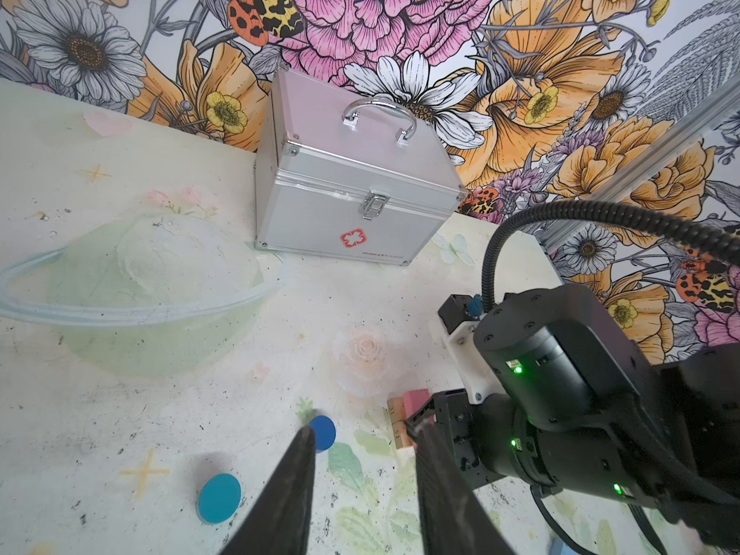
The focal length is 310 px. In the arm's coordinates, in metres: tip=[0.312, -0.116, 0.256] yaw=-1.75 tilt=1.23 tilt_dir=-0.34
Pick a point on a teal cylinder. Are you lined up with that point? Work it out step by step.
Teal cylinder: pixel (219, 497)
Where the gripper would land if lowered straight down: (238, 523)
Gap right in the image: about -0.023 m
Gap up in the image: about 0.012 m
Image right, in the arm's axes = (cos(yaw), sin(yaw)) = (cos(-1.75), sin(-1.75)) = (-0.178, -0.984)
Image up, in the arm's axes = (-sin(yaw), cos(yaw)) = (0.984, -0.178)
Move = gap right * image right + gap up * image up = -0.023 * (-0.178, -0.984) + 0.012 * (0.984, -0.178) = (0.016, 0.020) m
New position = tip + move = (0.312, -0.116) + (0.016, 0.020) = (0.328, -0.096) m
Length of the move = sqrt(0.016^2 + 0.020^2) = 0.026 m
Lined up (within 0.02 m)? 0.026 >= 0.02, so no
